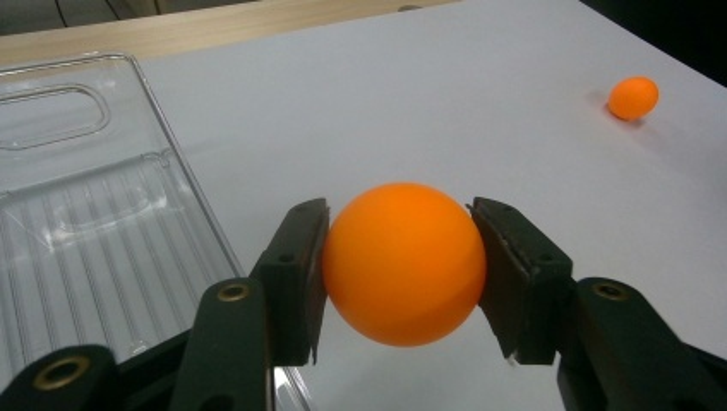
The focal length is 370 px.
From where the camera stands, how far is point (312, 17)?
0.42 meters

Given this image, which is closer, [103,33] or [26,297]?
[26,297]

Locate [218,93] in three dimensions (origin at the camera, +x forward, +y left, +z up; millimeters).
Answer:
(292, 114, 89)

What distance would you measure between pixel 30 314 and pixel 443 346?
21.0cm

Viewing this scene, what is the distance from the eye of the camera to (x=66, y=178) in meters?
0.22

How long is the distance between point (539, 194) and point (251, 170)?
0.22m

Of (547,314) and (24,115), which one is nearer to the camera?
(547,314)

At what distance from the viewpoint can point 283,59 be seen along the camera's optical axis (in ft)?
1.09

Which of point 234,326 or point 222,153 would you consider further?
point 222,153

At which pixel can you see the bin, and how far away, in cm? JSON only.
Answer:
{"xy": [86, 213], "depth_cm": 21.5}

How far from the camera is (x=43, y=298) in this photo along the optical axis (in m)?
0.18

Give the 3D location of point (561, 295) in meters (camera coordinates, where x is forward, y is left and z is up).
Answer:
(0.068, -0.036, -0.017)

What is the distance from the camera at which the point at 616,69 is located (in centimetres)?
43.1

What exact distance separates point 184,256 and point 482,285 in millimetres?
182

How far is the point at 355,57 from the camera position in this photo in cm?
35.4

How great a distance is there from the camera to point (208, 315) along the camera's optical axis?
2.45 inches

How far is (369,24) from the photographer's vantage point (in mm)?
394

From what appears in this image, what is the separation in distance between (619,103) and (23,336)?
477mm
